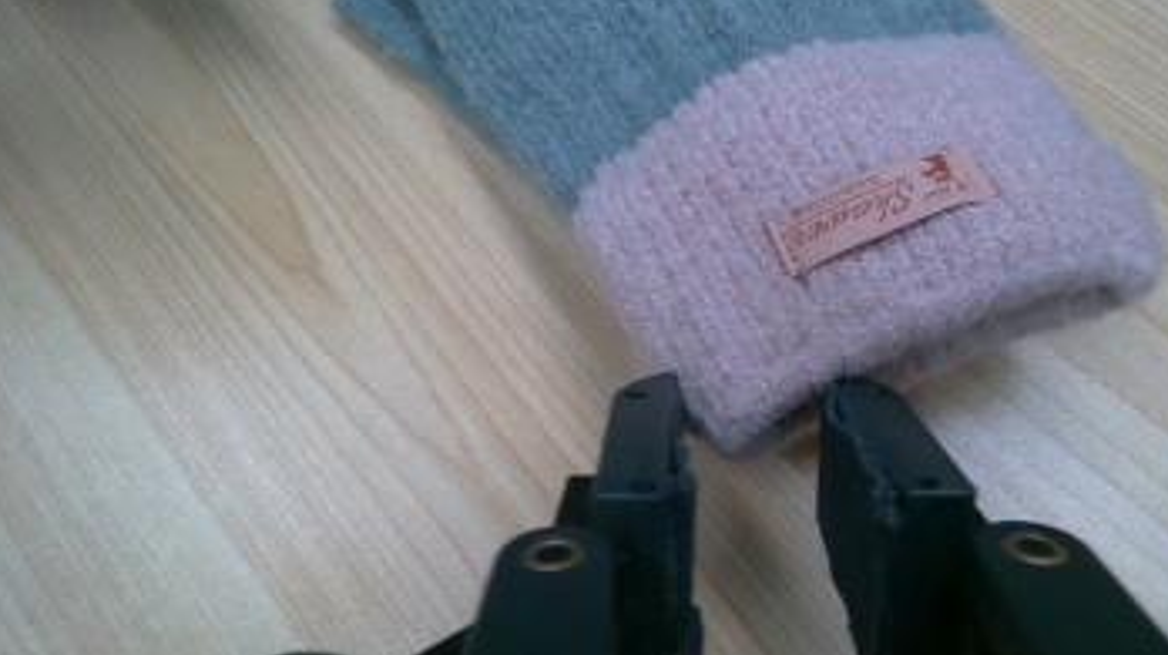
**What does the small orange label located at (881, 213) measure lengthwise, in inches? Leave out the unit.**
1.3

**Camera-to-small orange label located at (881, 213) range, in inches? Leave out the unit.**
4.3

